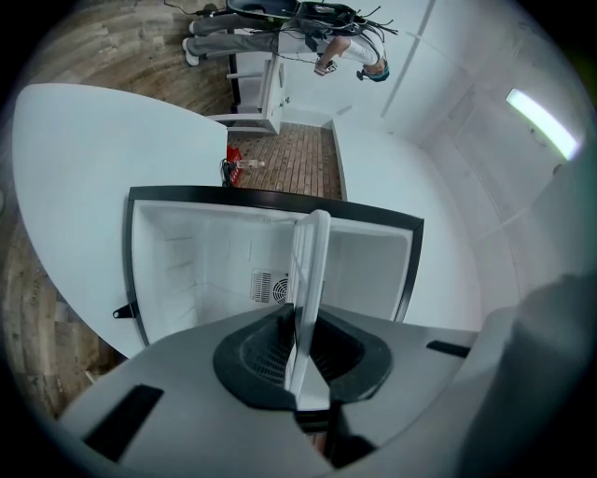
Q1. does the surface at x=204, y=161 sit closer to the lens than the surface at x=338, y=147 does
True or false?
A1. true

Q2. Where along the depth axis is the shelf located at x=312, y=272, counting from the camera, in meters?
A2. approximately 0.080 metres

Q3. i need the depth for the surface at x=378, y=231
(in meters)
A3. approximately 0.167 metres

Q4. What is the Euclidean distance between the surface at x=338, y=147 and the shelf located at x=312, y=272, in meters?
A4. approximately 1.601 metres

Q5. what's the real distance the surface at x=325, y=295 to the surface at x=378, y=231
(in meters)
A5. approximately 0.264 metres

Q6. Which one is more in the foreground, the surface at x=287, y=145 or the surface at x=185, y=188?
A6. the surface at x=185, y=188

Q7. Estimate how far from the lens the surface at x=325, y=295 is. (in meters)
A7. approximately 0.369 metres

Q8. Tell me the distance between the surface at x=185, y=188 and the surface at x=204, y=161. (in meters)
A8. approximately 0.319 metres

